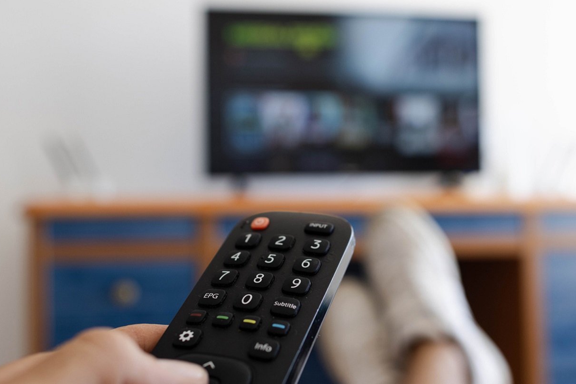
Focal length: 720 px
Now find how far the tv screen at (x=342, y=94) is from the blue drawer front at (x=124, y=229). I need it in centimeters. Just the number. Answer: 75.1
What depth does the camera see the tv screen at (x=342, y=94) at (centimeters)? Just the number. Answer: 206.9
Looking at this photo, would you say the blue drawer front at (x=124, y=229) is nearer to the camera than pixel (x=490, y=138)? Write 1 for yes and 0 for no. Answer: 1
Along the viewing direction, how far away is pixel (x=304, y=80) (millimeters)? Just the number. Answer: 2050
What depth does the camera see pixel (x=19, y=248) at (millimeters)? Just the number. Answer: 2094
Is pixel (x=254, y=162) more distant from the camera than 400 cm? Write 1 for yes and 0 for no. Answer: 0
